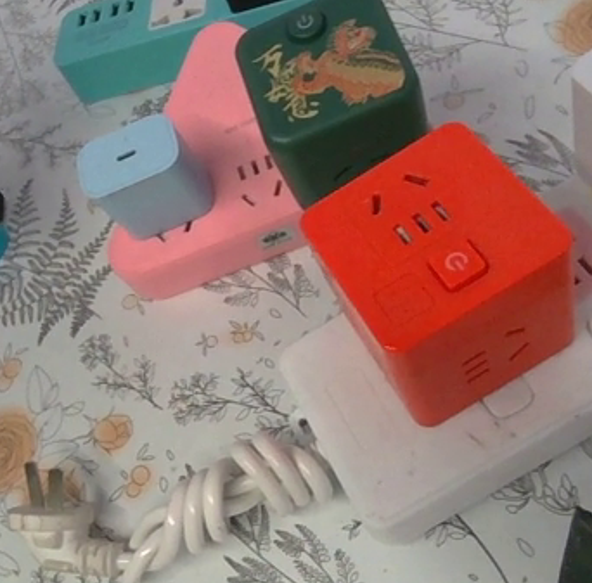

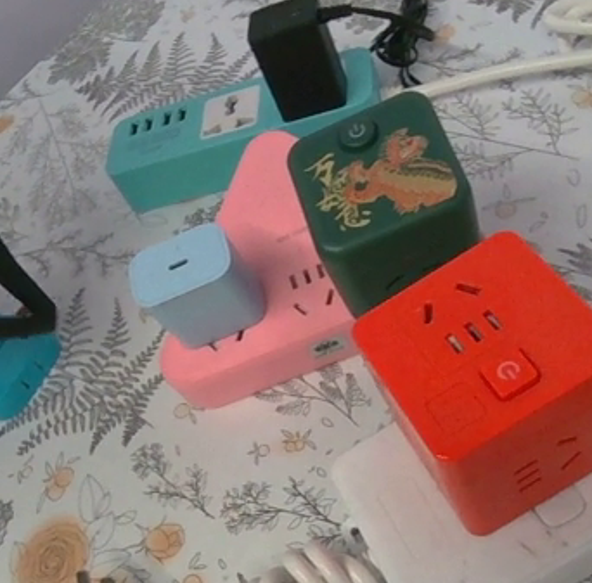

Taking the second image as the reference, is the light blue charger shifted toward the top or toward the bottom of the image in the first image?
Toward the top.
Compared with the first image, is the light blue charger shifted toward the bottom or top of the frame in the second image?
Bottom.
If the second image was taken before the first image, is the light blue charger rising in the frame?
Yes.
